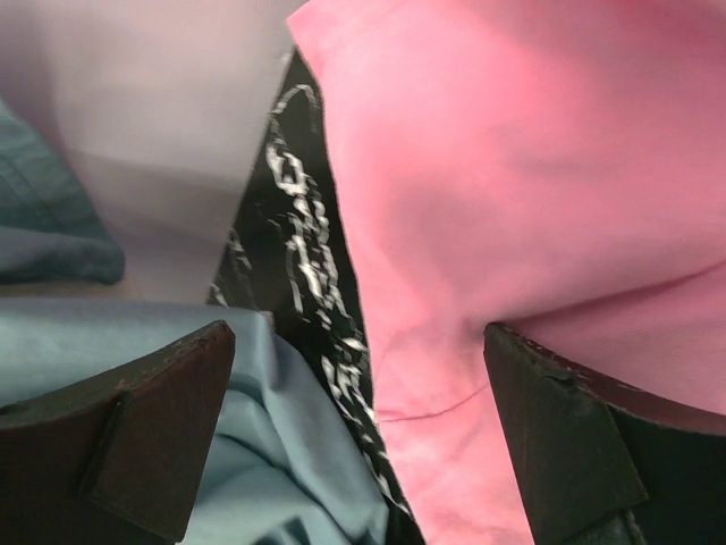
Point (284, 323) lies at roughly 0.28 metres from the camera.
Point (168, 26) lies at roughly 0.19 metres from the camera.
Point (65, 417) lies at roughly 0.07 metres from the camera.
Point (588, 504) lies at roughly 0.08 metres from the camera.
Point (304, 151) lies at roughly 0.23 metres from the camera.
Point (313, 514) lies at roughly 0.22 metres from the camera.
